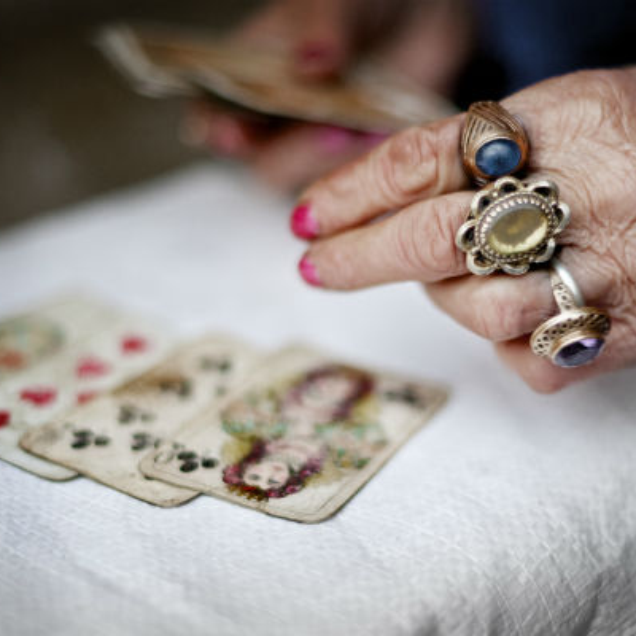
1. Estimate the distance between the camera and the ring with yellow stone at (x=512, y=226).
7.9 inches
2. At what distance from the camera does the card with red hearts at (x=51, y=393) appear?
9.2 inches
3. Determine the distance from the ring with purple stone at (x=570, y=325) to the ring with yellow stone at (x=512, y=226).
1.1 inches
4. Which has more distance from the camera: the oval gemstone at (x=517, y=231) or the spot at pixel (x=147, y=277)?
The spot at pixel (x=147, y=277)
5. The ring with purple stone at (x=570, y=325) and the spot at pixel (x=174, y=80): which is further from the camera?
The spot at pixel (x=174, y=80)
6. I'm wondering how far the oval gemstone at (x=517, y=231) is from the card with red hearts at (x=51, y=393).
5.2 inches
